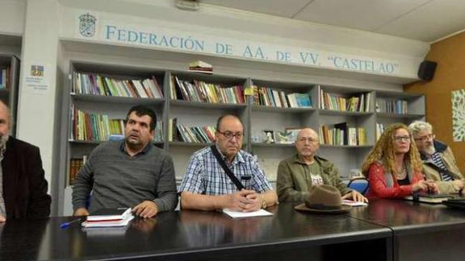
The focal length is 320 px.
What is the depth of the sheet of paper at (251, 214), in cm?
139.9
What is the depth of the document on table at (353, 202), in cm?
168.9
